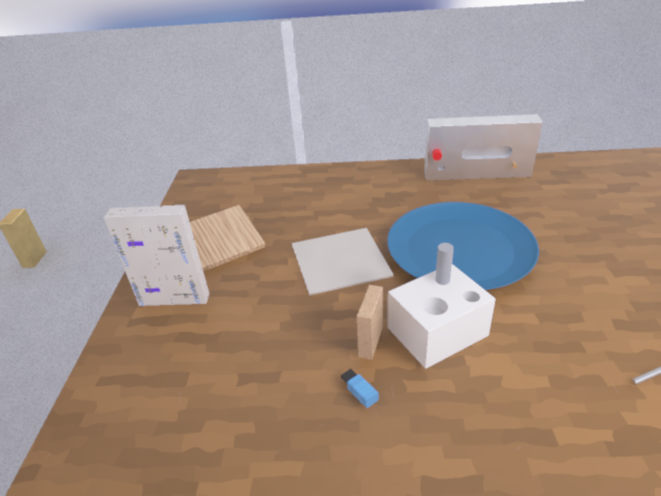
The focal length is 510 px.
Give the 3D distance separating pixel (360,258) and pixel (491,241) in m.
0.18

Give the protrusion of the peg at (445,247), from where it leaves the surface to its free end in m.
0.04

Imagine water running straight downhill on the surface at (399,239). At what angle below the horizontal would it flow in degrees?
22

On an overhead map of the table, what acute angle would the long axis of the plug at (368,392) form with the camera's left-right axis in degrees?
53

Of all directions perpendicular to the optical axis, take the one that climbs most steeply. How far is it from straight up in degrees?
37

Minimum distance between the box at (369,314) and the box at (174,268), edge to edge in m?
0.20

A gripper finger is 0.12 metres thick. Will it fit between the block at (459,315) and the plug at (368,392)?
no

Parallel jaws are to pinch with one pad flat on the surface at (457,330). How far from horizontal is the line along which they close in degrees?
0

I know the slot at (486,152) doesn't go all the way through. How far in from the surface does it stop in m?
0.01

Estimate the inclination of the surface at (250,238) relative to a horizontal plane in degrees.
15

